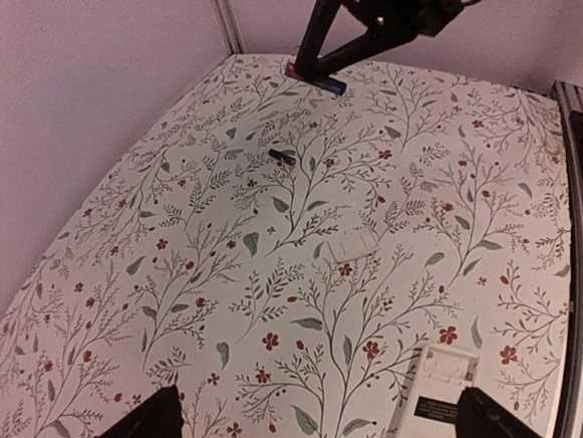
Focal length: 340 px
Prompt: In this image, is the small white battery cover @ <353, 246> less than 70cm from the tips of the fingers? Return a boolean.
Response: True

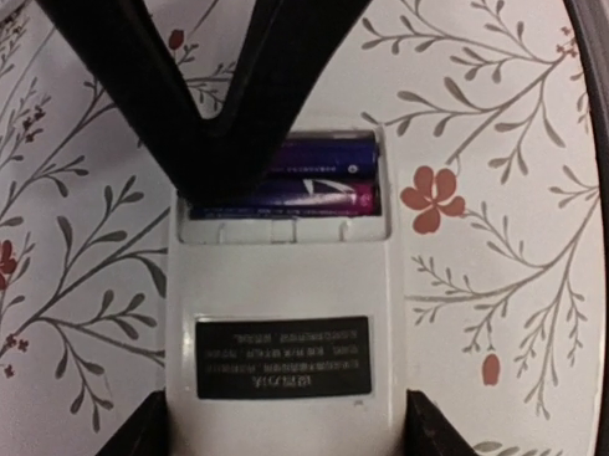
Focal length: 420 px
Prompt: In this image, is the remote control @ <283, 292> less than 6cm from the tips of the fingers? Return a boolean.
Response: True

